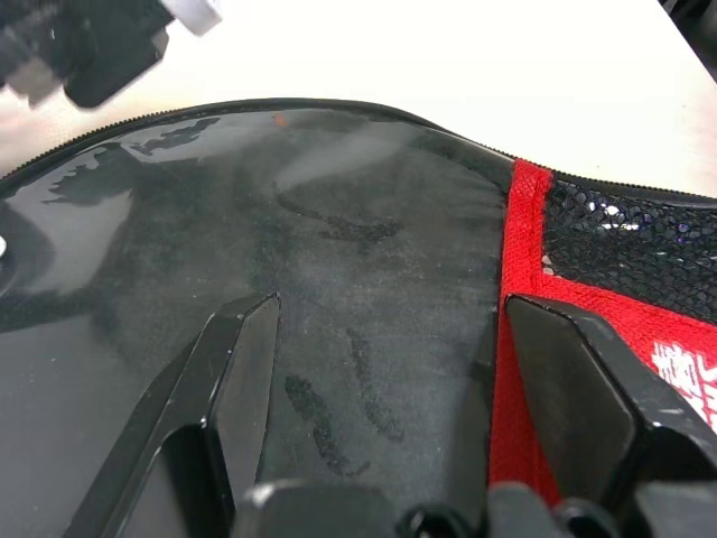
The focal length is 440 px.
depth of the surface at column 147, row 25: 109 mm
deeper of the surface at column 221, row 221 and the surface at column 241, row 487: the surface at column 221, row 221
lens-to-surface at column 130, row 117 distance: 183 mm
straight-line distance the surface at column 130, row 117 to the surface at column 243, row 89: 50 mm
